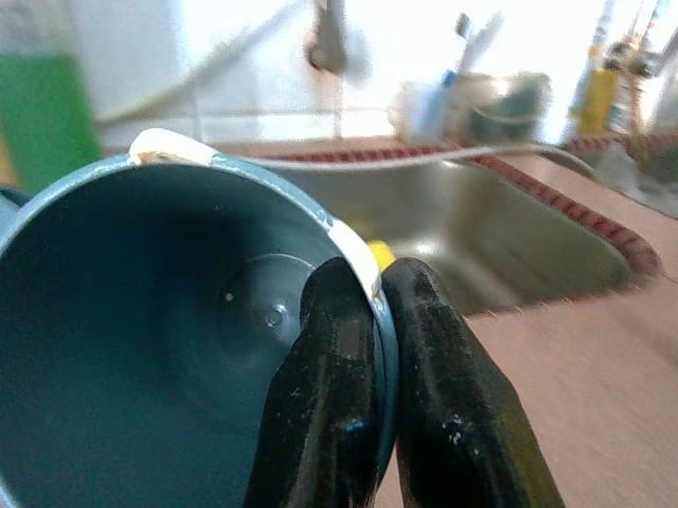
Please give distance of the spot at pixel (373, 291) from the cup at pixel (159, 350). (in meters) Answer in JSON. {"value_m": 0.088}
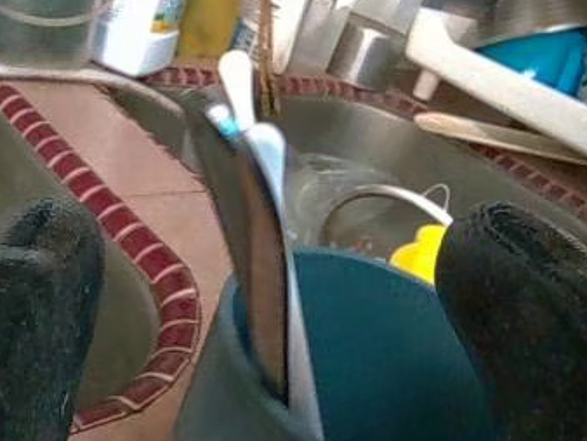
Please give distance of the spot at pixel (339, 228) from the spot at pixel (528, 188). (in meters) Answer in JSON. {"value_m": 0.190}
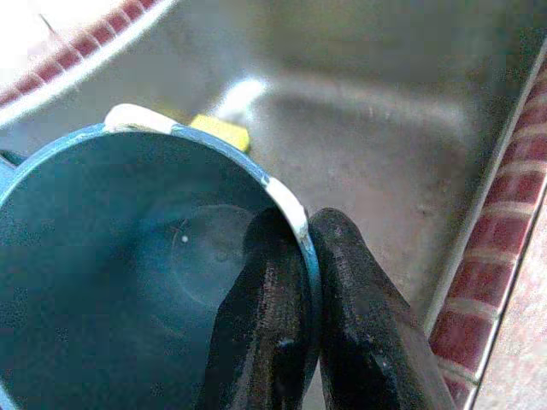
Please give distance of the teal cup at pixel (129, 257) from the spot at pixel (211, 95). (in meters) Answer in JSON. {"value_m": 0.305}
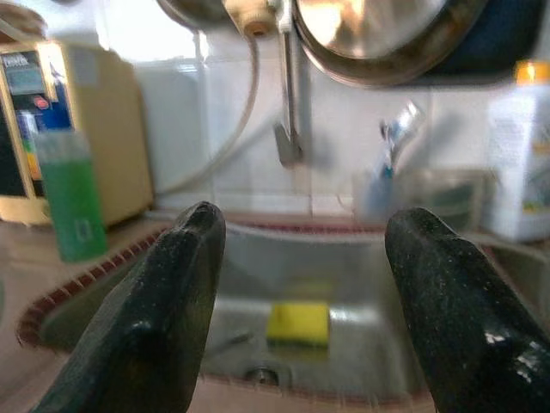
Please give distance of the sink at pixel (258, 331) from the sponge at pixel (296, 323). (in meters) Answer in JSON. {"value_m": 0.068}
